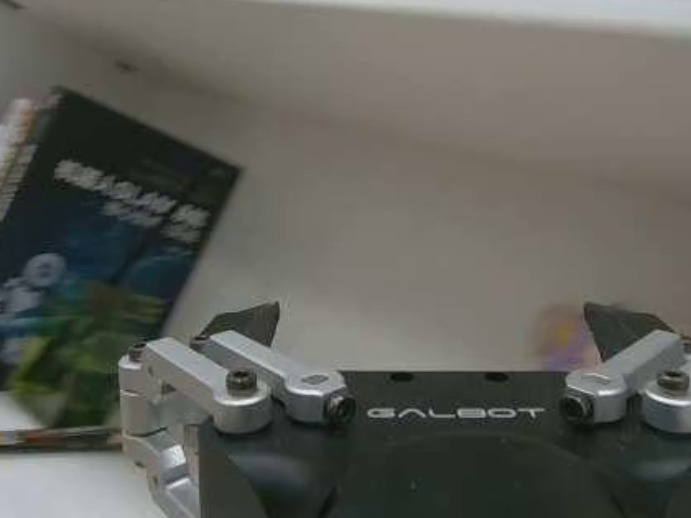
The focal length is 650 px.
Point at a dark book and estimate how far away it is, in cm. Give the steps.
Position in the image: (89, 245)
Edge pixels: (11, 393), (145, 125)
Span in the image = sqrt((145 - 11)^2 + (393 - 125)^2) = 300 px
Real span: about 25.4 cm
Depth = focal length * real span / span in the image = 650 * 25.4 / 300 = 55.0 cm
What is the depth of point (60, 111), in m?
0.539
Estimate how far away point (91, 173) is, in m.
0.564
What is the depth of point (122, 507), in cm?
43.3
